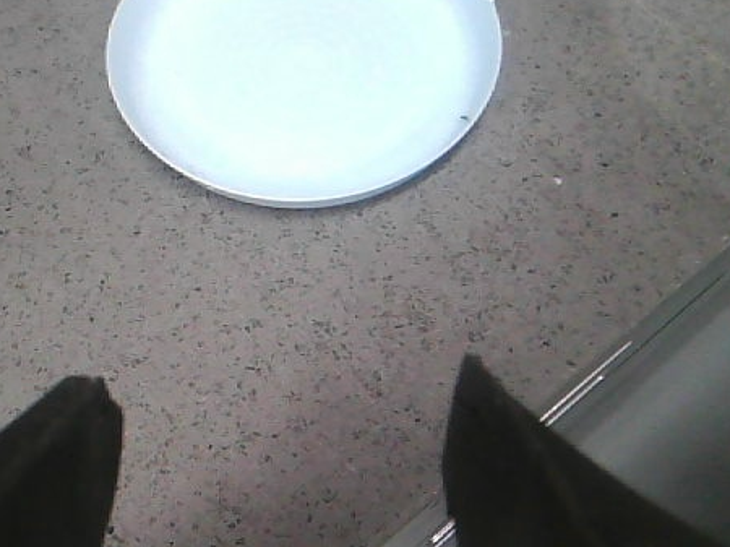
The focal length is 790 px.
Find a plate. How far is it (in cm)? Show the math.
Position in the image: (304, 52)
Opposite edges: (106, 55), (500, 55)
Apparent span = 500 − 106 = 394 px
Real span ≈ 18.2 cm
Distance from the camera = focal length × real span ÷ apparent span = 790 × 18.2 ÷ 394 = 36.5 cm
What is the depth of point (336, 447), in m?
0.297
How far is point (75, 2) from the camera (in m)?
0.419
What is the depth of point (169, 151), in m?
0.349
